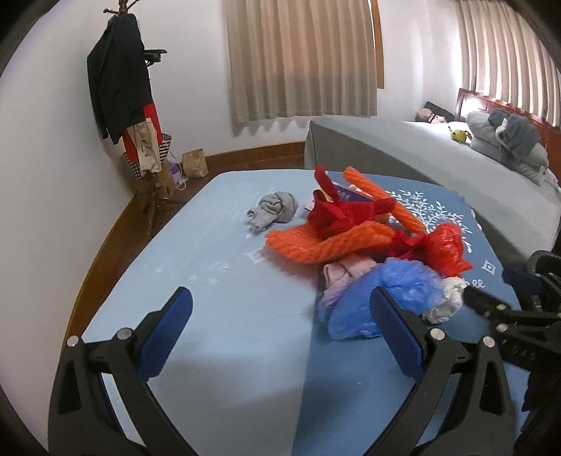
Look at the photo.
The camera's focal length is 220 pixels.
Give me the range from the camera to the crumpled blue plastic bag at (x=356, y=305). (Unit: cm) 15 centimeters
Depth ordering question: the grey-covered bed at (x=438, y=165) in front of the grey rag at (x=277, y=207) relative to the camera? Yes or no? no
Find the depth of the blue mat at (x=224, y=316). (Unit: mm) 203 millimeters
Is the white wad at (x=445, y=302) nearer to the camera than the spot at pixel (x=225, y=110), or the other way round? the white wad at (x=445, y=302)
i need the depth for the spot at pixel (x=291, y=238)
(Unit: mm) 244 millimeters
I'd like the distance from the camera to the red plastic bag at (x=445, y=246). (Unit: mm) 162 millimeters
